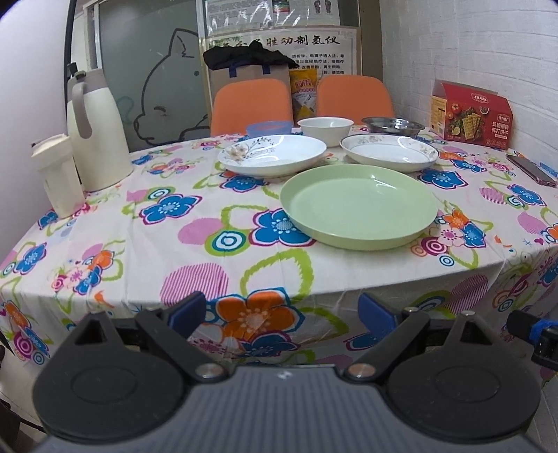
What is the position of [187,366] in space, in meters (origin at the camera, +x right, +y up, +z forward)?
(-0.027, -0.036, 0.060)

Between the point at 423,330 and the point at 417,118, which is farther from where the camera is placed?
the point at 417,118

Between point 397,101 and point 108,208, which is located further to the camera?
point 397,101

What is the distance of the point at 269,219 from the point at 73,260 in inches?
10.09

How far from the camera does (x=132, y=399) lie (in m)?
0.042

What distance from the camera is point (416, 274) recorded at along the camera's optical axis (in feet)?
0.655

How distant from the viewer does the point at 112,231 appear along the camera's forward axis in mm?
291

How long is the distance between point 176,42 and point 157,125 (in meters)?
0.581

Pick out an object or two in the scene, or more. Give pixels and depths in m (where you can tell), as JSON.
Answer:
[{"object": "pale green plate", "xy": [359, 206], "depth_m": 0.297}, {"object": "phone", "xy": [530, 169]}, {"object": "metal dish", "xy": [392, 124]}, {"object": "flower sprig", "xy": [237, 153], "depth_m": 0.453}, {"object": "blue bowl", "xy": [269, 128]}, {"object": "cream thermos jug", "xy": [96, 129], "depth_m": 0.373}]

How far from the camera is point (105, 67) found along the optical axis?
1186mm

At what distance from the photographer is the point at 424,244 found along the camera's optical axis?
0.230 metres

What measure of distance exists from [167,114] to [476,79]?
169.7cm

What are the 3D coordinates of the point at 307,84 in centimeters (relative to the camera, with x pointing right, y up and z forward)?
(10.9, 83.6, 130.4)

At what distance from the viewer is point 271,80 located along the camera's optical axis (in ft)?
3.206

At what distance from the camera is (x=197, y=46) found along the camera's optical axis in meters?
1.222

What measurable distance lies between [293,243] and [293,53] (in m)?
1.469

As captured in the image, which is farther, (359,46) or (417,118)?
(359,46)

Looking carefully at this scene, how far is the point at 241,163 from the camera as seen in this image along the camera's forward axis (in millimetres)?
435
